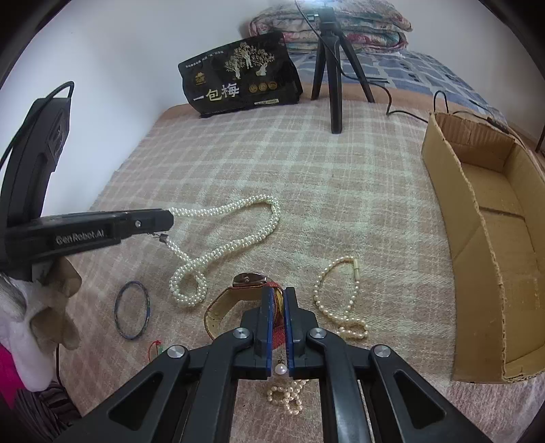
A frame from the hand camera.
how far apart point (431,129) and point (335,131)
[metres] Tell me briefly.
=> Around 0.137 m, point to point.
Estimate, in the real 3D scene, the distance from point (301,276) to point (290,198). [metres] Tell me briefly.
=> Somewhere around 0.084 m.
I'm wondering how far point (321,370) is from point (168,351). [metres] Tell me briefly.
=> About 0.056 m apart.
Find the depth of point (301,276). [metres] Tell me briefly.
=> Roughly 0.165 m.
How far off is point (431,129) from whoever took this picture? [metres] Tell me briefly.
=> About 0.150 m.
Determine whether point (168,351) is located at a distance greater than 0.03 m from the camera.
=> yes
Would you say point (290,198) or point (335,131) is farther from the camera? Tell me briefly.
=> Point (335,131), by depth.
